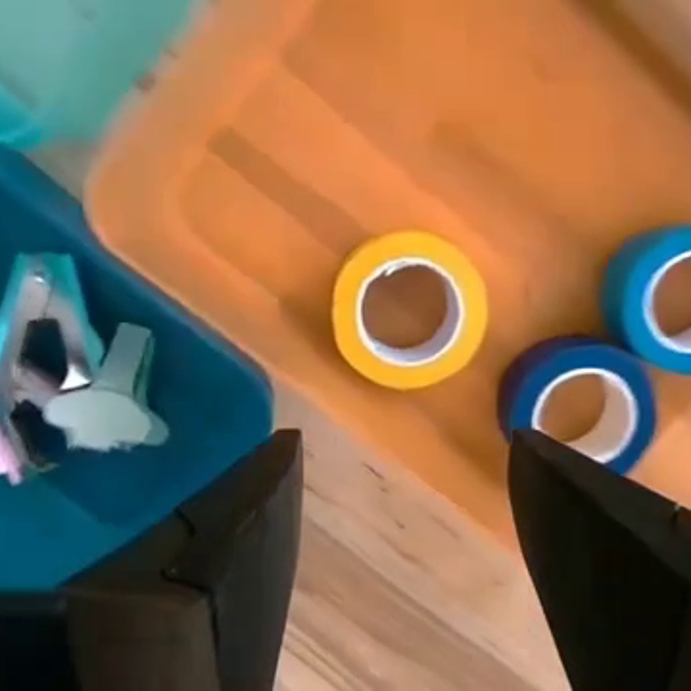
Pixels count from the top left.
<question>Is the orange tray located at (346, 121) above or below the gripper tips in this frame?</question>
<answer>Above</answer>
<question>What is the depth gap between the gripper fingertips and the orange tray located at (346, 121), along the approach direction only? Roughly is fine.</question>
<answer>17 cm</answer>
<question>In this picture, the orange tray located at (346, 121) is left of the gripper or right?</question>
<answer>Left</answer>
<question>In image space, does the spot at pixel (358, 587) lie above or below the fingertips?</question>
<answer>Below</answer>
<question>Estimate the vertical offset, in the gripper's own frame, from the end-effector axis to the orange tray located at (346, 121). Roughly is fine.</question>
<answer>5 cm up</answer>
